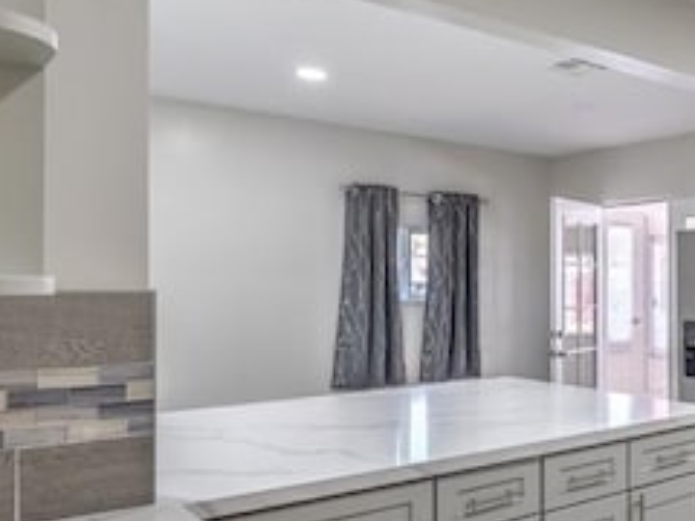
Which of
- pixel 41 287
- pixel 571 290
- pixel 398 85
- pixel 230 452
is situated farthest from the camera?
pixel 571 290

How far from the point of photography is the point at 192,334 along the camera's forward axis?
5.20 metres

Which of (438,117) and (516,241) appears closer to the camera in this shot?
(438,117)

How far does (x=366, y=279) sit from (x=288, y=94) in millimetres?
1366

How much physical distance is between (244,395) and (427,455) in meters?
3.33

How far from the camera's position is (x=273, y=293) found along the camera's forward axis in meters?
5.42

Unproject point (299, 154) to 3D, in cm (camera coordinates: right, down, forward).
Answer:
(-24, -65, 549)

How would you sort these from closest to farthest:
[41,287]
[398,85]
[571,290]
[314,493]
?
[41,287], [314,493], [398,85], [571,290]

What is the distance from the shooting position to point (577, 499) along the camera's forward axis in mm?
2349

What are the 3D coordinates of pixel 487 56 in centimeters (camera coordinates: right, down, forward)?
(66, -92, 373)

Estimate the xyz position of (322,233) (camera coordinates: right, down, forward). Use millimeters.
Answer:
(-107, -164, 5547)

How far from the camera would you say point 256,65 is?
13.9 feet

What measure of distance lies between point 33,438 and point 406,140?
4322 mm

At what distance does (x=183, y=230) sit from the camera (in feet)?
17.0

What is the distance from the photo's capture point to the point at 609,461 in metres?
2.42

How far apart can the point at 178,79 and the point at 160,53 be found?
1.71 feet

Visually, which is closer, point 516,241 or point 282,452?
point 282,452

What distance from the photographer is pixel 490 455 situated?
2.17 meters

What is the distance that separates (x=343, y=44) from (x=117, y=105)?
1972 millimetres

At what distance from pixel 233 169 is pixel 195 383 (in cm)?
130

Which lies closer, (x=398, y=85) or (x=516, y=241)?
(x=398, y=85)

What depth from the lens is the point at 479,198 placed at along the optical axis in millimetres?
6035

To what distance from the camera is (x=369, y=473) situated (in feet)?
6.58
